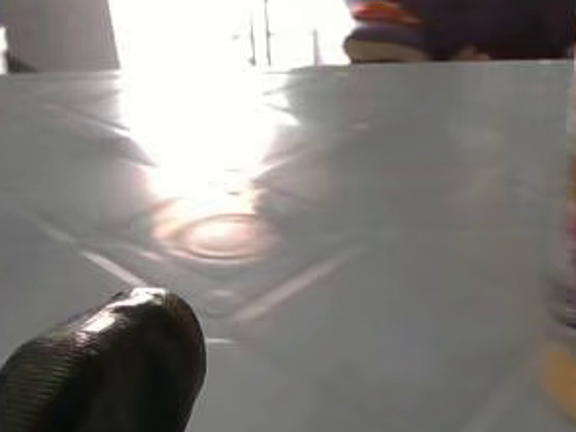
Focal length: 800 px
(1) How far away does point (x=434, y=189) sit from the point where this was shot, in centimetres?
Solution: 44.5 cm, roughly.
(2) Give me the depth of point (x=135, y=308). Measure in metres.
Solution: 0.093 m from the camera.
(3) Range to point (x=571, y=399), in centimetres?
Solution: Estimated at 24.6 cm.
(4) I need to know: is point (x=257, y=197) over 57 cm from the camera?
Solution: no
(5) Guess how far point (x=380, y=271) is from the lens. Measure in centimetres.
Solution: The camera is 35.2 cm from point (x=380, y=271).
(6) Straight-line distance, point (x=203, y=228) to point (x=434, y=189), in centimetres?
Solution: It's about 13.2 cm.
